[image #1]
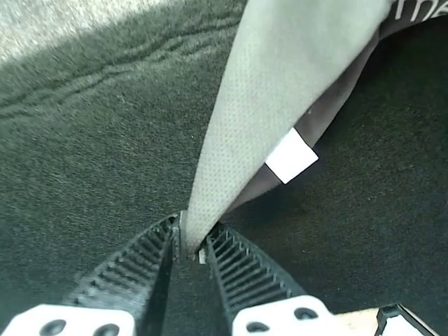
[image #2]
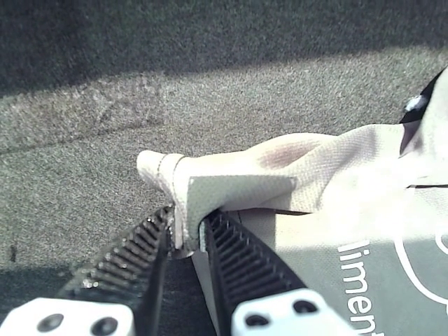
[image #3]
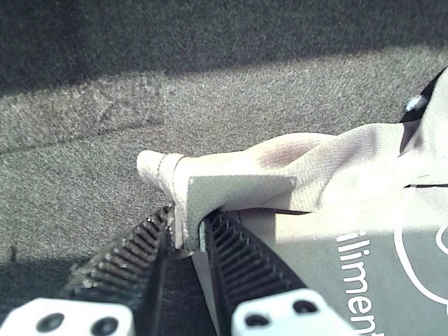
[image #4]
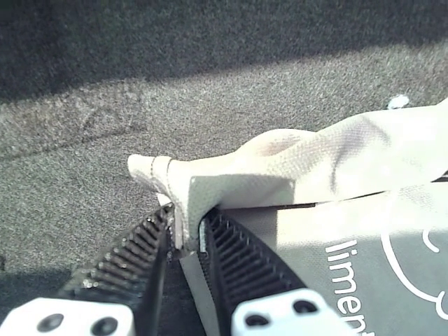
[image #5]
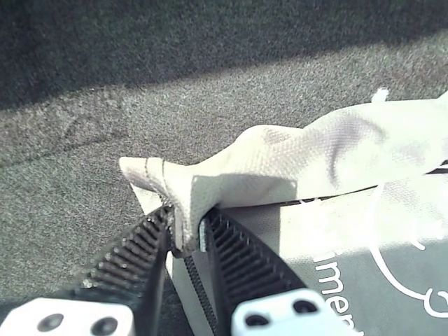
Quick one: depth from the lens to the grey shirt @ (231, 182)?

About 5.7 inches.

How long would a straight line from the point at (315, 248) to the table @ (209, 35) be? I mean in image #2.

About 5.2 inches.

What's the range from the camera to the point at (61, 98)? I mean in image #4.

About 7.2 inches.

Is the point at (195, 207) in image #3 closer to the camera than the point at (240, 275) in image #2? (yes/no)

No.

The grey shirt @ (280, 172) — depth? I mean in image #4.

About 6.0 inches.

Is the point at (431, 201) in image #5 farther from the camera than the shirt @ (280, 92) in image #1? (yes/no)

Yes.

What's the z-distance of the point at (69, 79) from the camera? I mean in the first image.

About 7.6 inches.

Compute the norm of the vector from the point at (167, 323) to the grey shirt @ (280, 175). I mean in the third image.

About 4.8 inches.

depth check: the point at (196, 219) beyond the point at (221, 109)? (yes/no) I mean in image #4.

No.

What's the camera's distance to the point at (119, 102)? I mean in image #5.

About 7.2 inches.

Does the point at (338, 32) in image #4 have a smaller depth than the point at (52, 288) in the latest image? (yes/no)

Yes.

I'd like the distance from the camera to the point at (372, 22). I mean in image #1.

About 5.6 inches.

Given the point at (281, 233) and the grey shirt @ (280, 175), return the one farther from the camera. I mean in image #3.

The point at (281, 233).

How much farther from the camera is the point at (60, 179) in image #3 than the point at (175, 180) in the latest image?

2.2 inches.

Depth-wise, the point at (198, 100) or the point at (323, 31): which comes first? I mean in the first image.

The point at (323, 31).

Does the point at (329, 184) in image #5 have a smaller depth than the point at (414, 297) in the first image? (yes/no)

Yes.

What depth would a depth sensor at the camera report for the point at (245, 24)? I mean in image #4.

About 6.9 inches.

